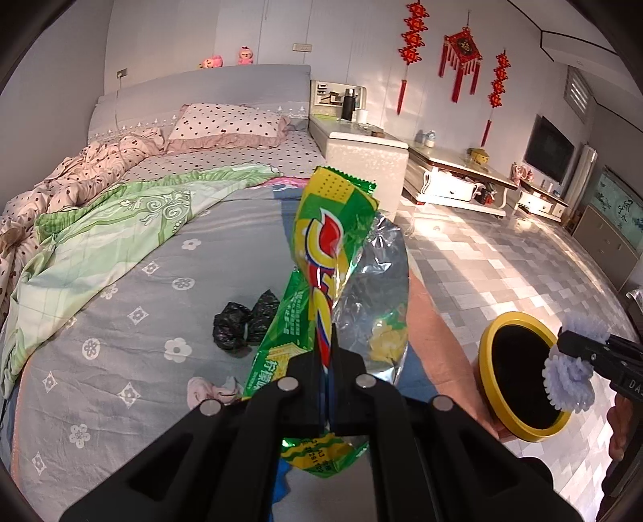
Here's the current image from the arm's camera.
Prompt: Distance, the spot at (274,273) to the spot at (217,207)?
1) 33 centimeters
2) 16 centimeters
3) 8 centimeters
Response: 1)

Prompt: Could you check if the spot at (217,207) is closer to the camera than 40 centimeters?
1) Yes
2) No
Response: 2)

Prompt: The spot at (224,205) is how far from the camera?
1) 100 centimeters
2) 64 centimeters
Response: 2)

Prompt: i need the depth for the spot at (361,259)
1) 19 centimeters
2) 13 centimeters
Response: 2)

Prompt: I want the depth gap: how far behind the spot at (274,273) is the spot at (471,189)?
1) 317 centimeters
2) 148 centimeters
Response: 2)

Prompt: I wonder if the spot at (267,265) is further away from the camera than the spot at (165,393).
1) No
2) Yes
Response: 2)

